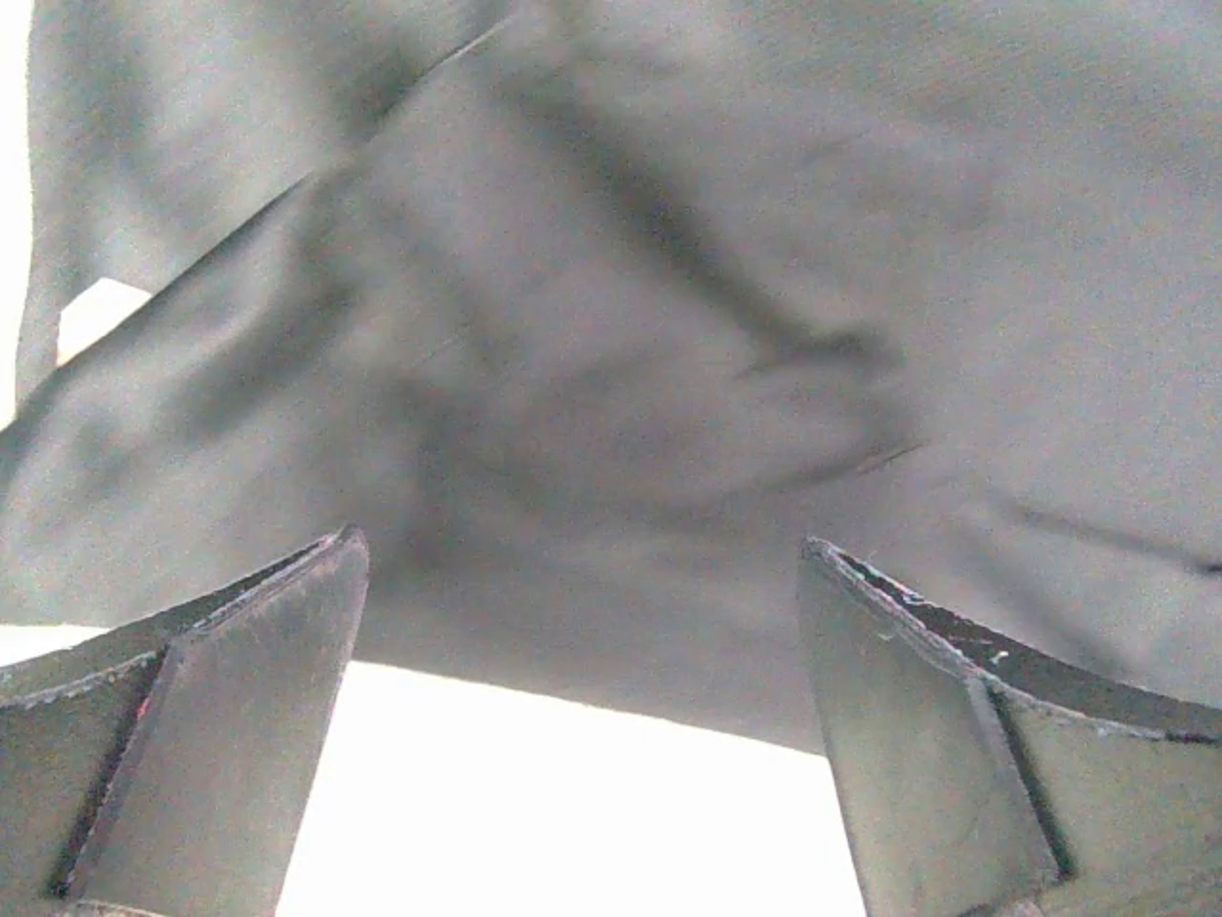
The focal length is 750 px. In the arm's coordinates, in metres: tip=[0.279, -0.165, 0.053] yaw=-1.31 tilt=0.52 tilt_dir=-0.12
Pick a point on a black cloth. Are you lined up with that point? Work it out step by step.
Black cloth: at (600, 300)
Going straight down, the gripper lands at: (549, 466)
Gap right in the image ~ 0.013 m
Gap up in the image ~ 0.042 m
Image right, in the arm's axes = (cos(yaw), sin(yaw)) = (cos(-1.31), sin(-1.31)) = (0.258, -0.966)
Image up, in the arm's axes = (-sin(yaw), cos(yaw)) = (0.966, 0.258)
Move = gap right * image right + gap up * image up = 0.013 * (0.258, -0.966) + 0.042 * (0.966, 0.258) = (0.044, -0.002) m
Goal = tip + move = (0.279, -0.165) + (0.044, -0.002) = (0.323, -0.167) m
Distance to move = sqrt(0.044**2 + (-0.002)**2) = 0.044 m
Lined up (within 0.02 m)? 0.044 >= 0.02, so no
